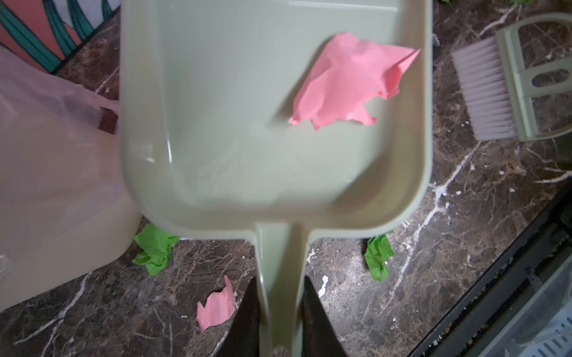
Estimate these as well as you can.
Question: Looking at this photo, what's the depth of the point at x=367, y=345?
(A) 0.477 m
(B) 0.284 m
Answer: B

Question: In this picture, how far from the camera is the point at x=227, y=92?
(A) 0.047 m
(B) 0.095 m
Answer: B

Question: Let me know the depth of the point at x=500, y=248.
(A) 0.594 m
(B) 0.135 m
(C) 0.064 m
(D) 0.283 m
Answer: D

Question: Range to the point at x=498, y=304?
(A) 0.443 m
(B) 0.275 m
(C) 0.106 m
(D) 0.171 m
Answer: B

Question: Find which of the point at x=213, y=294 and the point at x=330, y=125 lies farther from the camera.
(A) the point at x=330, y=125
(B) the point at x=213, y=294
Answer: B

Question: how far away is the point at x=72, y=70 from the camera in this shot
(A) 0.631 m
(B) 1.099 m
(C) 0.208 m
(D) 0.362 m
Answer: D

